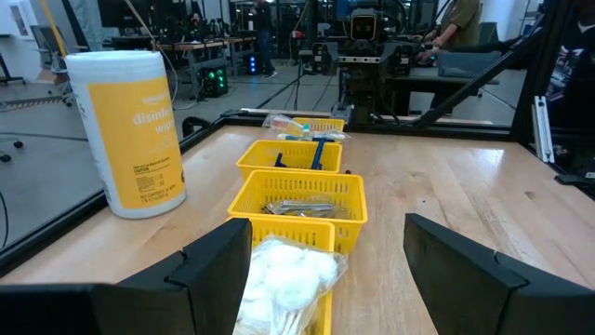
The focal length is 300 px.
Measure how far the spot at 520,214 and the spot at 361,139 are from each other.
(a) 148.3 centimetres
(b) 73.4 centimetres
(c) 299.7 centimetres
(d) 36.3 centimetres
d
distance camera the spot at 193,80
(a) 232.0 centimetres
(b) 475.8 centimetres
b
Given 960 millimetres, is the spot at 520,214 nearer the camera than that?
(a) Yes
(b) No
a
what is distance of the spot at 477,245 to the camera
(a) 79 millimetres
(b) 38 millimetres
a
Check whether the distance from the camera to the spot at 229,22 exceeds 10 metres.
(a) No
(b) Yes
a
